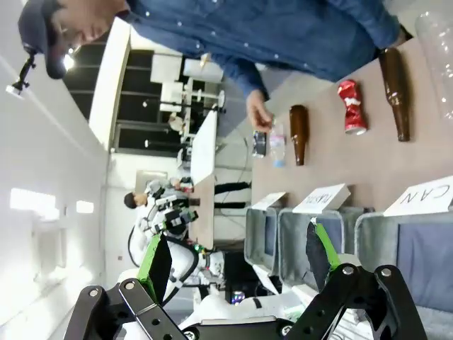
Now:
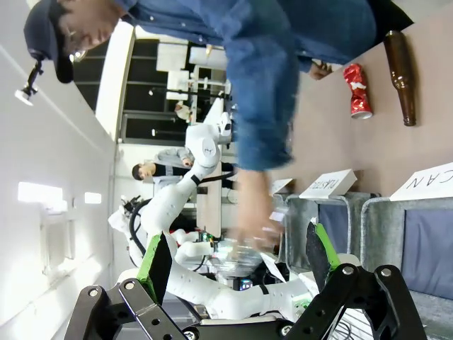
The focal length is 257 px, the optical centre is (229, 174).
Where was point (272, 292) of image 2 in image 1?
[265, 305]
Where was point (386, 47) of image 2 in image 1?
[381, 64]
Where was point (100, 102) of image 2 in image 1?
[94, 111]
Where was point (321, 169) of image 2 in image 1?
[314, 184]
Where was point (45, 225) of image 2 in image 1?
[37, 233]
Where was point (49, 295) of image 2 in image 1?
[40, 303]
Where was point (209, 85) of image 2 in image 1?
[202, 97]
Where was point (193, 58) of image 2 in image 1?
[187, 70]
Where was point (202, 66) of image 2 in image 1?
[196, 79]
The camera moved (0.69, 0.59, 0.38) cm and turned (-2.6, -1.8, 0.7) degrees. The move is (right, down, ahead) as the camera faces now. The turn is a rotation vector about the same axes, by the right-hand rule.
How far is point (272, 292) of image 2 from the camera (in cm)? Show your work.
Match in image 1: (265, 305)
Lens distortion: too large to triangulate
Depth ~ 90.7 cm
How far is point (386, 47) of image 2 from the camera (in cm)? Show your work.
Match in image 1: (381, 64)
Lens distortion: too large to triangulate
Depth ~ 43.2 cm
